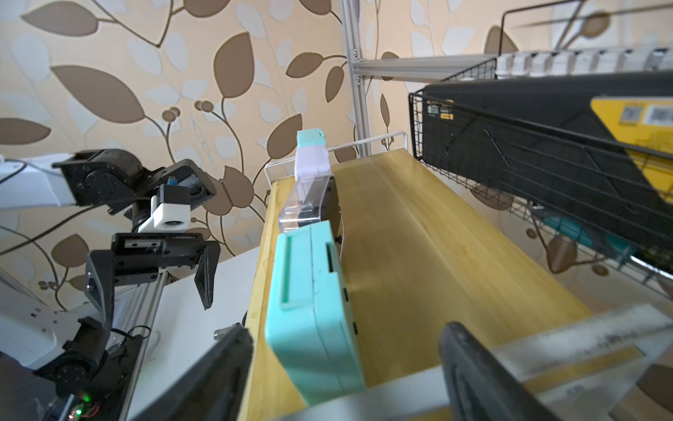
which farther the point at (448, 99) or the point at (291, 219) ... The point at (448, 99)
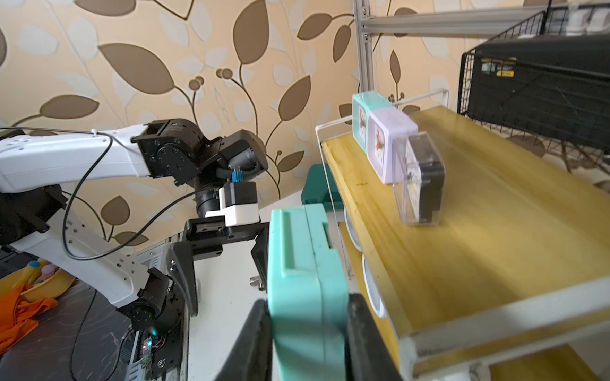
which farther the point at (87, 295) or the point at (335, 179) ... The point at (87, 295)
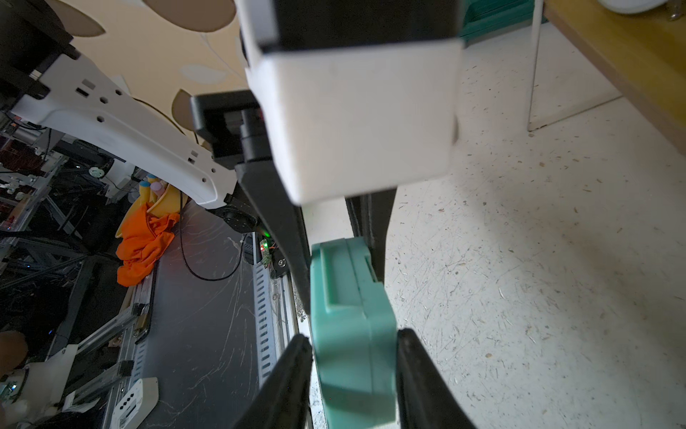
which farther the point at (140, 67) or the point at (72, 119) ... The point at (140, 67)
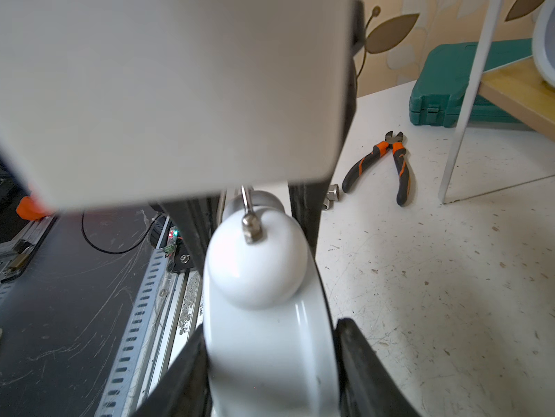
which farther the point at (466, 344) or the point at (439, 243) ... The point at (439, 243)
